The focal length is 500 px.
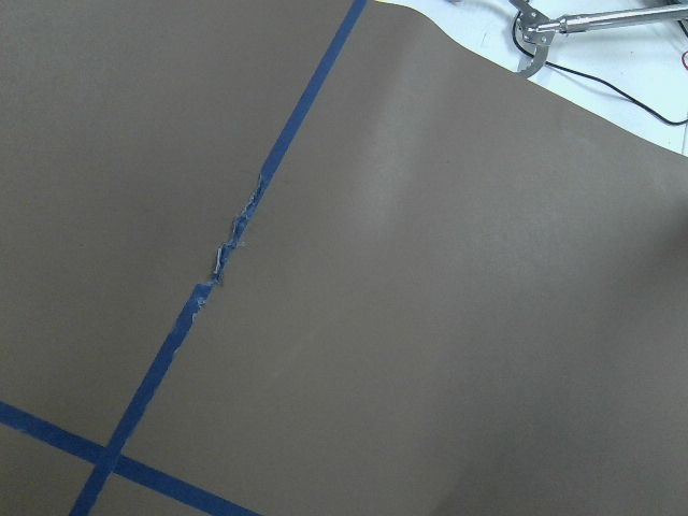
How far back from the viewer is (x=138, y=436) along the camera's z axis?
11.36 inches

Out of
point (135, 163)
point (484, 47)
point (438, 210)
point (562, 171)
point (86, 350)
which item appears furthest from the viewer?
point (484, 47)

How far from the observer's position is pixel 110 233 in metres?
0.321

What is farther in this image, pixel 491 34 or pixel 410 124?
pixel 491 34

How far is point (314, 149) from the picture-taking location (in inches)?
14.69

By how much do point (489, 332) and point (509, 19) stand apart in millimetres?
441

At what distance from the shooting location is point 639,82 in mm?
626

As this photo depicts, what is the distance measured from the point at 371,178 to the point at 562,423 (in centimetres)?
22.0

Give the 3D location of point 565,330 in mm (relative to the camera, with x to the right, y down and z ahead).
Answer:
(164, 52, 370)

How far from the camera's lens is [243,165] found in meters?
0.357

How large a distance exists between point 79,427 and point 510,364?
0.277 m

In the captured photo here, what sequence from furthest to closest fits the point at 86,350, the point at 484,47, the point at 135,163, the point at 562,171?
the point at 484,47, the point at 562,171, the point at 135,163, the point at 86,350

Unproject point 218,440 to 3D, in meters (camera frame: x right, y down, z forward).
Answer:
(-0.075, 0.107, 0.297)

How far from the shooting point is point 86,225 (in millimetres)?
320

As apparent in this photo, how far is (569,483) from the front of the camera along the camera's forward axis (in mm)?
334

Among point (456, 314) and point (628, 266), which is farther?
point (628, 266)

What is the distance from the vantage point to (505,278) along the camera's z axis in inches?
14.72

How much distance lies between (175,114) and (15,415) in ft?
0.711

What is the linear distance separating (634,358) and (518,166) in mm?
172

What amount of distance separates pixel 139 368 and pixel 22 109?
19.4 cm

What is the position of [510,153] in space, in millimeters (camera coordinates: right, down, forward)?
(136, -89, 412)

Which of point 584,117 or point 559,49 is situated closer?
point 584,117

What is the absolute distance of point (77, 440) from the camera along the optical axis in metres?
0.281
